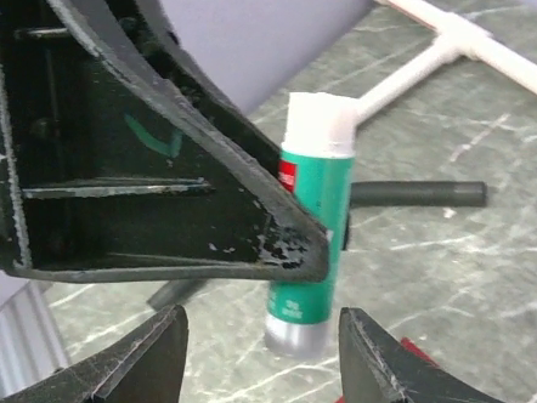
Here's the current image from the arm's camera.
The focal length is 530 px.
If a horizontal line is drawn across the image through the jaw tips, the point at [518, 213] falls above it.
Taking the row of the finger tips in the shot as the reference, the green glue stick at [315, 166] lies above it.
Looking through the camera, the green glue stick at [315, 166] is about 5.2 in away.
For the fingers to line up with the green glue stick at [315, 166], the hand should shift 0.5 in right.
